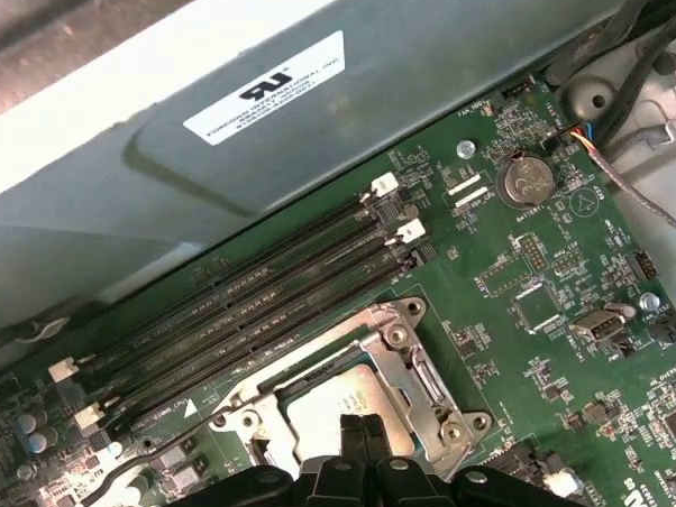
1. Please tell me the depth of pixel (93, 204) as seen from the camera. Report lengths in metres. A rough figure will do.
0.08 m
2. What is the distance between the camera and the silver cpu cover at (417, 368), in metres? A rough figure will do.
0.18 m
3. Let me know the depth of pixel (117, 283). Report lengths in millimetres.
179 mm
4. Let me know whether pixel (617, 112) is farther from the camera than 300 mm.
No
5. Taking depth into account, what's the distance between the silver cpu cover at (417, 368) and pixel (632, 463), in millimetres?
103 mm
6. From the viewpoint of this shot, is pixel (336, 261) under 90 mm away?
No
